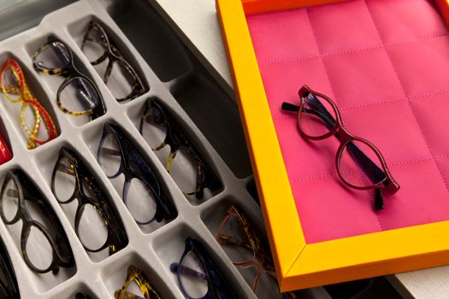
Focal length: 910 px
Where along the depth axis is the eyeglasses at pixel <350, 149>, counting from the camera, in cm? 88.3 centimetres.
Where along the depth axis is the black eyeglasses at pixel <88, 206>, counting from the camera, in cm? 101.6 centimetres.
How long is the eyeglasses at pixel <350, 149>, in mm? 132 millimetres.
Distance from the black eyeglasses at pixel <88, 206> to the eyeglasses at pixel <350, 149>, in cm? 31.1 centimetres.
